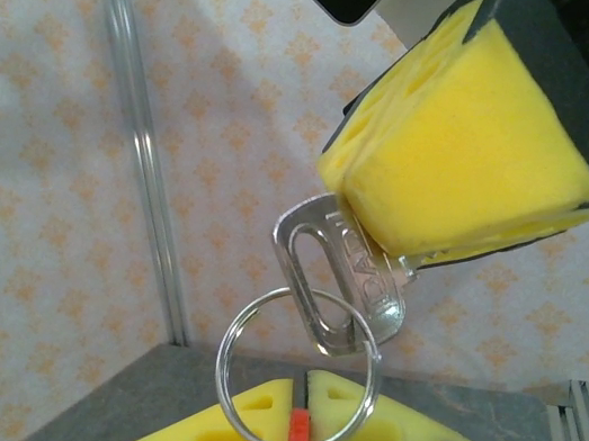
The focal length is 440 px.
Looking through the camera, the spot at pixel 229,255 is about 857 mm away.
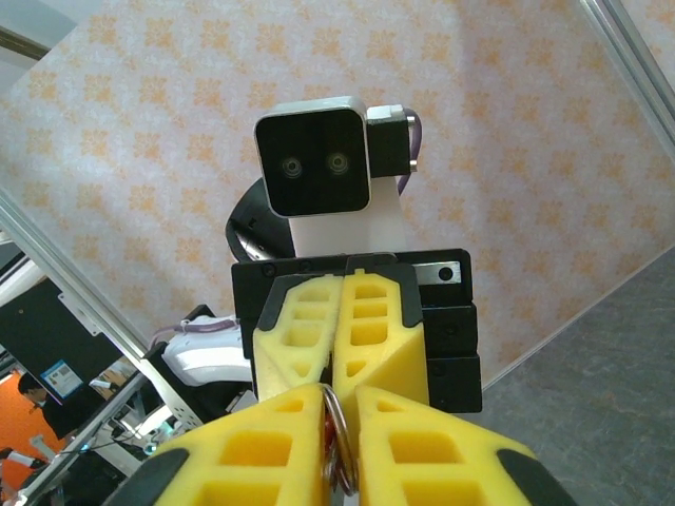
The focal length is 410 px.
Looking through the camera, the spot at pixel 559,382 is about 638 mm away.
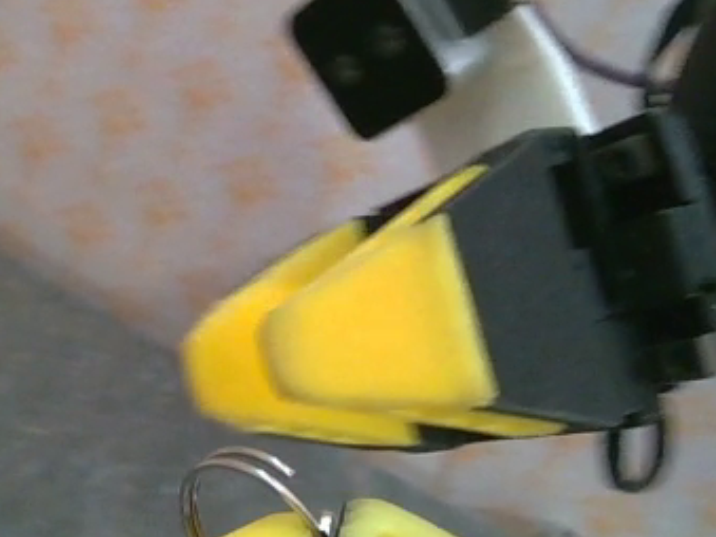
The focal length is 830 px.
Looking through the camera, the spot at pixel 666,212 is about 174 mm away.
